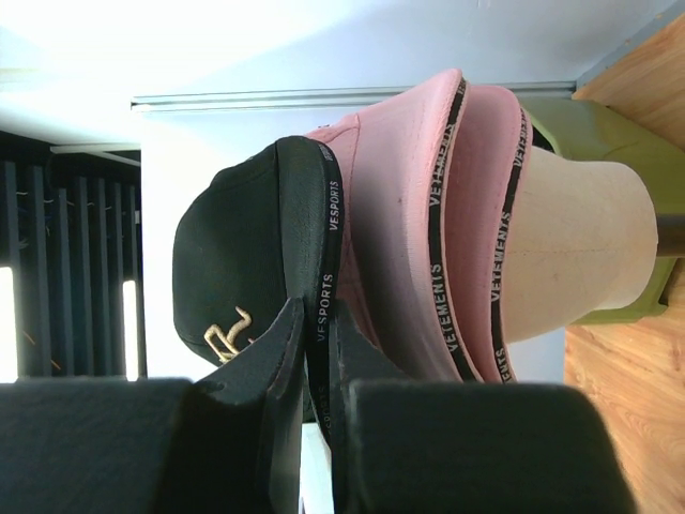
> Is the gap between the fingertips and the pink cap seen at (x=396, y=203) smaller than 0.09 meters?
yes
